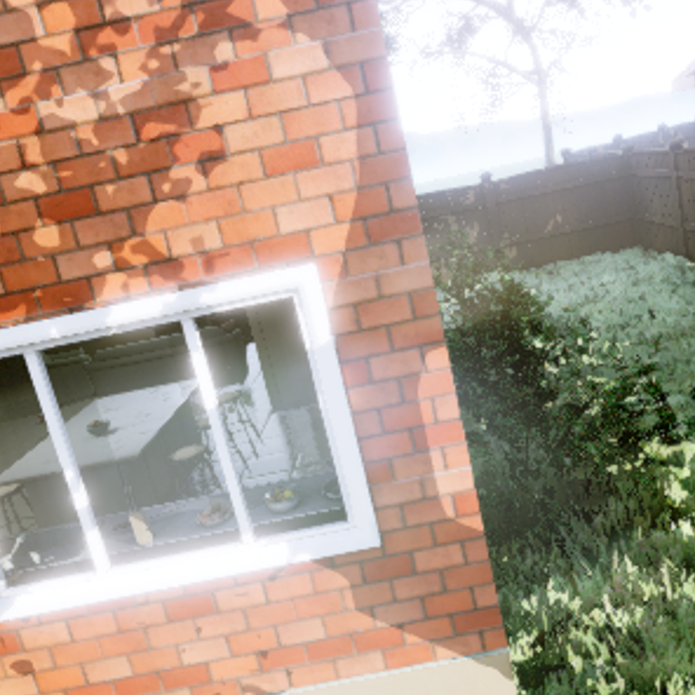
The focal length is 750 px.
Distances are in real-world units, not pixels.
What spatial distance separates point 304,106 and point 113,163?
0.86m

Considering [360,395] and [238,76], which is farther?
[360,395]

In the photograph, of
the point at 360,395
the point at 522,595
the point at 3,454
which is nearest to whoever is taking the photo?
the point at 360,395

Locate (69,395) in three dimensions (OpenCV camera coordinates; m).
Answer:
(-4.08, 0.69, 11.53)

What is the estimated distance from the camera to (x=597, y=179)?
1725 cm

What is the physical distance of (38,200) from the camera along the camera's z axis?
338cm

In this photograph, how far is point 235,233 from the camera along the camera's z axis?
11.0 feet

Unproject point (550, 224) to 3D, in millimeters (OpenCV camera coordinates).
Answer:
(4913, -2980, 17604)

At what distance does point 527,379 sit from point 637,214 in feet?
41.8

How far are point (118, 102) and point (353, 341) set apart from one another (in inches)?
56.4

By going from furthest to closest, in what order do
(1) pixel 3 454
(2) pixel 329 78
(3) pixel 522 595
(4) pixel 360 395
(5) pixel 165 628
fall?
(1) pixel 3 454, (3) pixel 522 595, (5) pixel 165 628, (4) pixel 360 395, (2) pixel 329 78

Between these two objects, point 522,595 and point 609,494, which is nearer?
point 522,595

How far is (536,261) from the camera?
1783 centimetres

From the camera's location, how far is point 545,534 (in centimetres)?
557

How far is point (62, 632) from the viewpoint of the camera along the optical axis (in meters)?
3.89

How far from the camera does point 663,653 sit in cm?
438

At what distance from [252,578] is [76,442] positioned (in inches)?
124

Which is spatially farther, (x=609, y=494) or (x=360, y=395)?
(x=609, y=494)

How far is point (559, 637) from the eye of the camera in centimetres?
461

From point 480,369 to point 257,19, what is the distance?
4295 mm

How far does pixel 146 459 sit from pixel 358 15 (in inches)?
168

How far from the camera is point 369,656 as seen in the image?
383cm

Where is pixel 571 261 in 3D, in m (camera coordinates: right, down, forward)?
(5.43, -2.09, 17.63)
